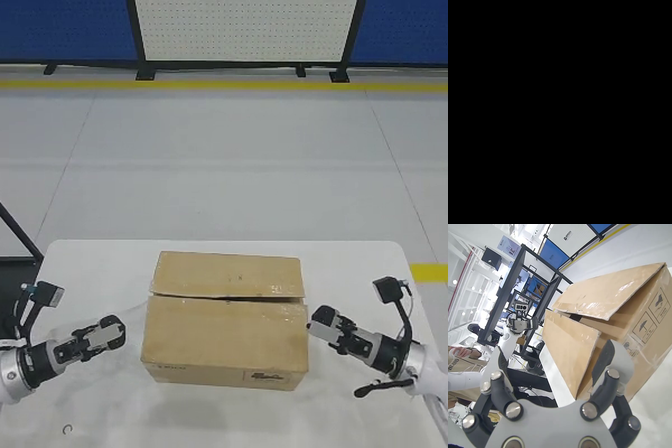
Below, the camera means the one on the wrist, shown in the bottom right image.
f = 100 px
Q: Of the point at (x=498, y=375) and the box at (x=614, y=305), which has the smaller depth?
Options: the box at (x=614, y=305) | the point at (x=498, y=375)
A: the point at (x=498, y=375)
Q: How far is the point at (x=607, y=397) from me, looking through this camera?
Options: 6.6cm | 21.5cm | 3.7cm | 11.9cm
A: 6.6cm
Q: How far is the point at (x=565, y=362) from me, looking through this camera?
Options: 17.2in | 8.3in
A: 8.3in
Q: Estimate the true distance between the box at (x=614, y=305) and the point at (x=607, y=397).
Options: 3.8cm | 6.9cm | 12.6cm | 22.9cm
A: 12.6cm
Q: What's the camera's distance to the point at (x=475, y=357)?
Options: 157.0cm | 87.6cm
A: 87.6cm
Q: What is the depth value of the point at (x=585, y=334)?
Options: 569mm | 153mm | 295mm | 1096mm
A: 153mm
